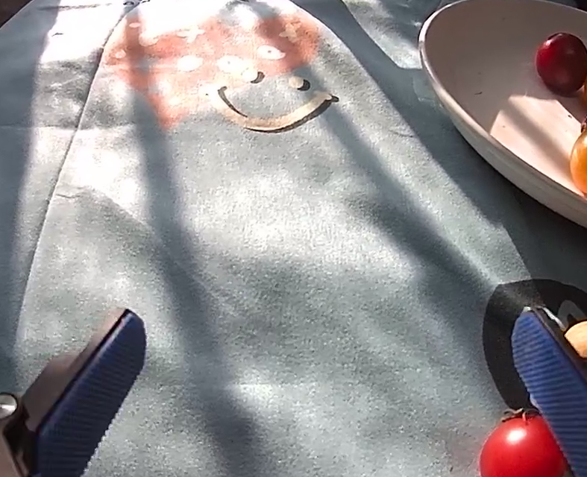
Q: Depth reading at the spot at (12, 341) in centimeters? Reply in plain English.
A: Measured from the camera, the spot at (12, 341) is 17.1 centimeters away.
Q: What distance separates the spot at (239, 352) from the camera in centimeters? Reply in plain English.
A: The spot at (239, 352) sits 17.3 centimeters from the camera.
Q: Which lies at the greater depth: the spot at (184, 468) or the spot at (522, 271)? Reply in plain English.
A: In this photo, of the spot at (184, 468) and the spot at (522, 271), the more distant one is the spot at (522, 271).
